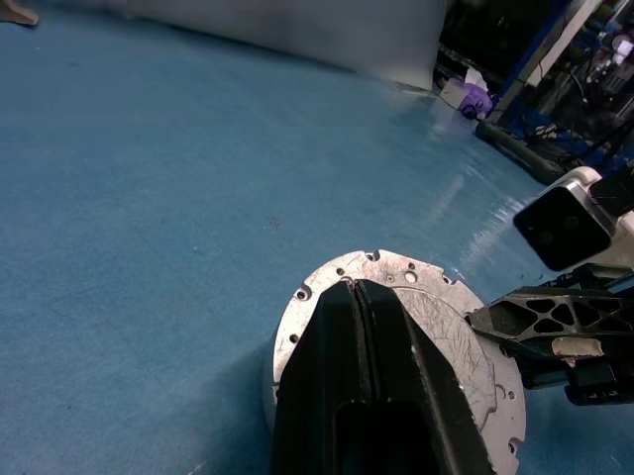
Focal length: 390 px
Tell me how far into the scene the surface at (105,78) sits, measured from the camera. approx. 30.7 centimeters
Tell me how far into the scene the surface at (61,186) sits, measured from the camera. approx. 20.4 centimeters
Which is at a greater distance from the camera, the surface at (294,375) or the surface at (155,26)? the surface at (155,26)
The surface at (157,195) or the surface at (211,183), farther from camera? the surface at (211,183)
